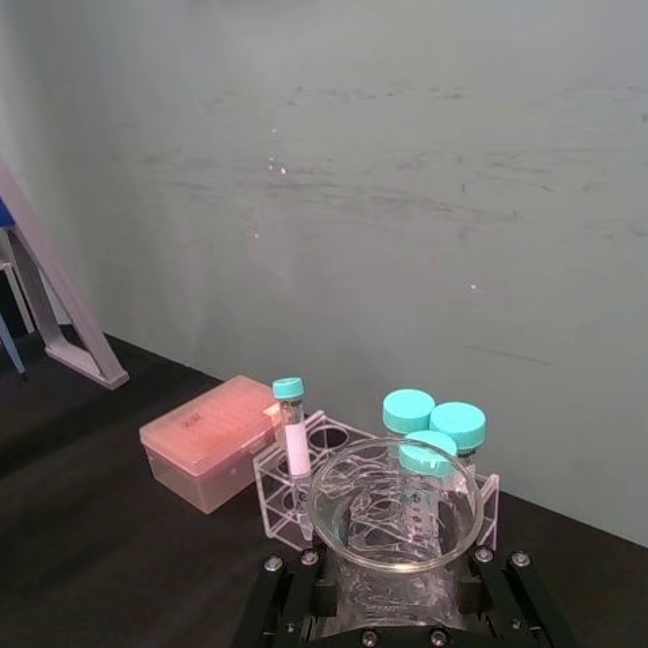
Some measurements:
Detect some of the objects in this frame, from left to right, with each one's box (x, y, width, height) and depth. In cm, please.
- pink pipette tip box: [139, 375, 138, 138]; 42.6 cm
- vial with teal cap: [273, 377, 40, 166]; 37.6 cm
- vial with teal cap: [382, 389, 53, 81]; 34.0 cm
- vial with teal cap: [398, 431, 58, 120]; 13.3 cm
- vial with teal cap: [429, 402, 58, 72]; 32.3 cm

